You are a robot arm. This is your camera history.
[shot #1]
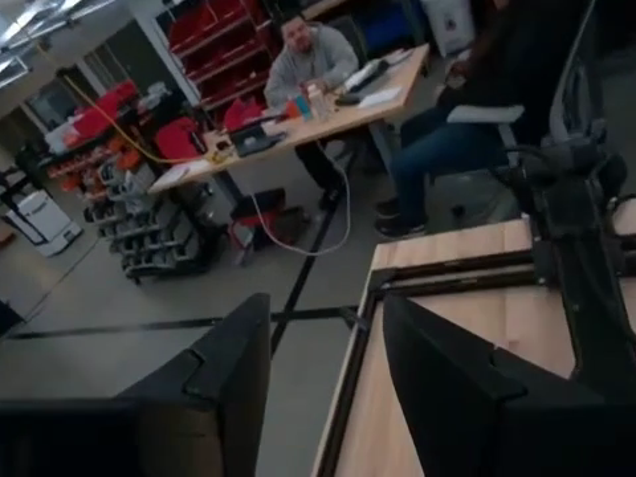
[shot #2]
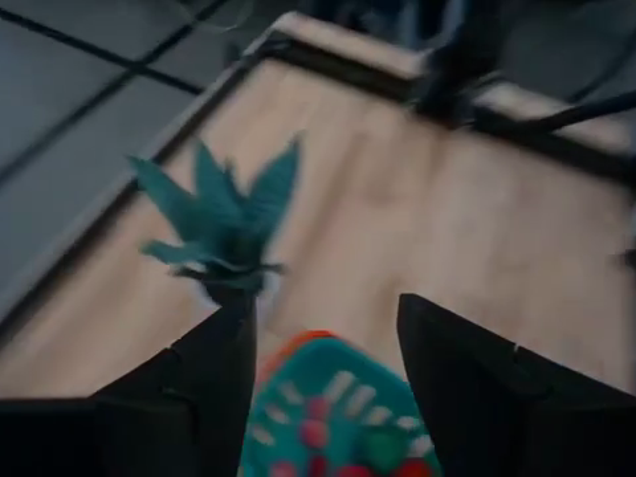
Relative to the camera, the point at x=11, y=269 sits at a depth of 1.4 m.
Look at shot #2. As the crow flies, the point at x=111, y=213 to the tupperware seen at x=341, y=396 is 0.4 m.
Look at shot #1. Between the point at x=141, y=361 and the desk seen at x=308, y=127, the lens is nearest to the desk seen at x=308, y=127.
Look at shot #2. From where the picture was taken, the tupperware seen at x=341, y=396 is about 0.5 m away.
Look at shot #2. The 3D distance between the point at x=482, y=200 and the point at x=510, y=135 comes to 0.2 m.
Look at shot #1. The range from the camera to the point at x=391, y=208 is 2.6 m.
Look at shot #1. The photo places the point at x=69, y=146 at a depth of 3.0 m.
